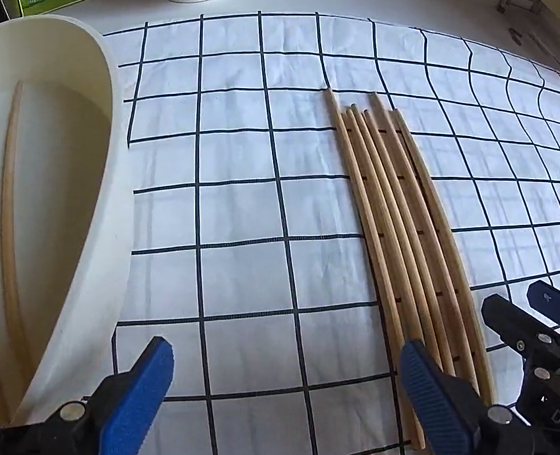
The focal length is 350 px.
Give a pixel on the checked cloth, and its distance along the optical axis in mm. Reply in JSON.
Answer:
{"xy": [231, 153], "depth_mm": 211}

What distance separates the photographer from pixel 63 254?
0.493ft

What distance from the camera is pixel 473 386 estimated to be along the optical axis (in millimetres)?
157

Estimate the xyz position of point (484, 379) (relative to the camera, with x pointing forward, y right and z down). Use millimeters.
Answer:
(160, 115, 84)

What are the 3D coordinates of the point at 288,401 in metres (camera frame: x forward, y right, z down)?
(0.152, 0.004, 0.082)

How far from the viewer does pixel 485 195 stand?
21.9 centimetres

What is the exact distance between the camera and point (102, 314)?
0.114 metres

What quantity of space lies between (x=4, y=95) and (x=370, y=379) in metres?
0.313

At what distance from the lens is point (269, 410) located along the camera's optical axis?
15.0 cm

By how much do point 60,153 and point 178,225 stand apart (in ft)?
0.283

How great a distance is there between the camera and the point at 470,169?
0.228 meters

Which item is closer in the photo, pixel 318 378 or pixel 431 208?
pixel 318 378

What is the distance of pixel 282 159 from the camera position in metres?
0.212

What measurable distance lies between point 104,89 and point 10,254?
0.335 feet

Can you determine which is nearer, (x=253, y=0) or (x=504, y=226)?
(x=504, y=226)

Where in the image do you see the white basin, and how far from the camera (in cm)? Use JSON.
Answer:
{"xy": [116, 187], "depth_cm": 11.2}

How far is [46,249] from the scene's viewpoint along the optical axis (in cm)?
15.0

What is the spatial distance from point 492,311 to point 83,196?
0.731ft

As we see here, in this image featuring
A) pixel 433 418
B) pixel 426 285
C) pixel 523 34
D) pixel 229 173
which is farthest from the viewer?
pixel 523 34
